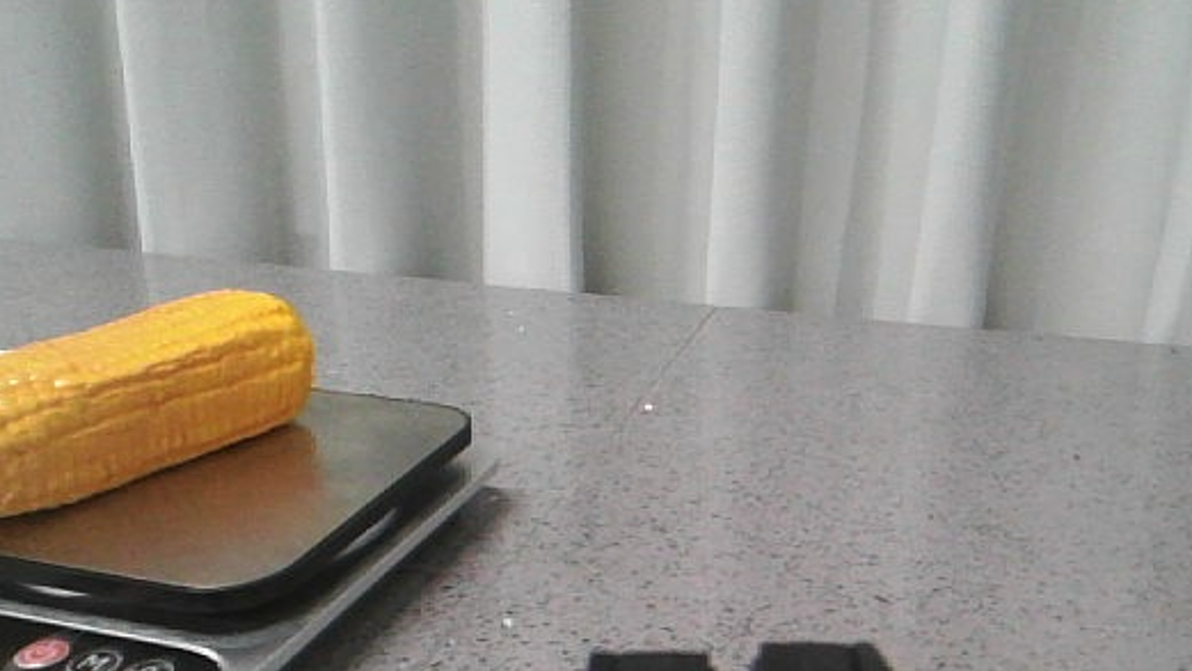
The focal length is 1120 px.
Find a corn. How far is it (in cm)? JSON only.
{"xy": [106, 406], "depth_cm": 31.6}
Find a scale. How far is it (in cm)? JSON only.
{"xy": [147, 603], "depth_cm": 28.5}
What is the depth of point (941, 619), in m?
0.353
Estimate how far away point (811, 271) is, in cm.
71.7
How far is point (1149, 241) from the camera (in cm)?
66.9
